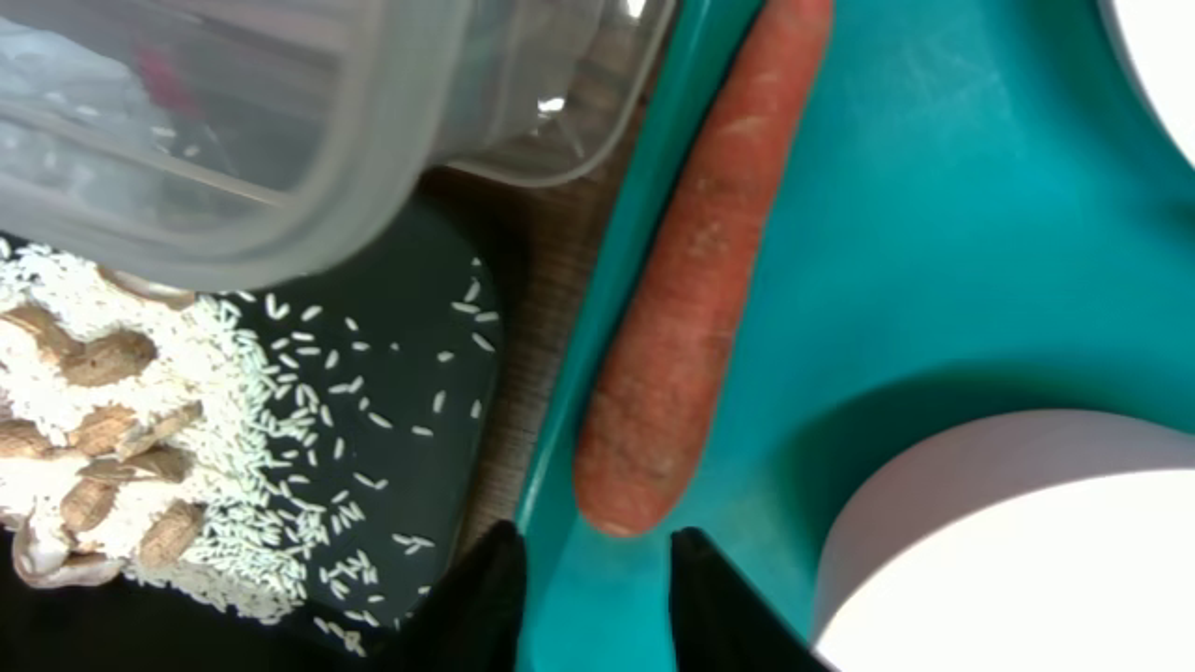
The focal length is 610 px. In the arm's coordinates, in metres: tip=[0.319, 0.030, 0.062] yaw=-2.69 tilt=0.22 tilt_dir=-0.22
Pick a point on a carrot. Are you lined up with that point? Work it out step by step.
Carrot: at (654, 400)
Going straight down, the gripper lands at: (626, 438)
Error right in the image ≈ 0.005 m
Error up in the image ≈ 0.009 m
Image right, in the arm's axes = (cos(yaw), sin(yaw)) = (cos(-2.69), sin(-2.69)) = (-0.900, -0.436)
Image up, in the arm's axes = (-sin(yaw), cos(yaw)) = (0.436, -0.900)
Move = error right × image right + error up × image up = 0.005 × (-0.900, -0.436) + 0.009 × (0.436, -0.900) = (-0.001, -0.010) m
Goal = tip + move = (0.319, 0.030) + (-0.001, -0.010) = (0.318, 0.020) m
Distance to move = √((-0.001)² + (-0.010)²) = 0.010 m
Lined up (within 0.02 m)? 0.010 < 0.02, so yes
